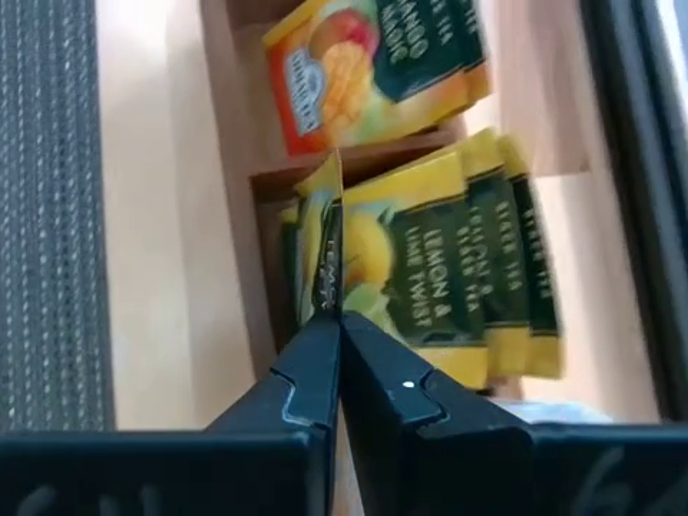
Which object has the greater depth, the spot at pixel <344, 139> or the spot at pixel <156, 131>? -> The spot at pixel <156, 131> is farther.
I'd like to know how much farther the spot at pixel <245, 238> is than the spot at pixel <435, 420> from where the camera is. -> Just about 81 millimetres.
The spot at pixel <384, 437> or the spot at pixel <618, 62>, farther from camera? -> The spot at pixel <618, 62> is the more distant one.
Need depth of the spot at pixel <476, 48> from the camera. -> I'd estimate 137 millimetres.
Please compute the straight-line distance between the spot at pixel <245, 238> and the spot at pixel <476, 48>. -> I'd say 87 millimetres.
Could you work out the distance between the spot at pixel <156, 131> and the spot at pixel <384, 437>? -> 169 millimetres
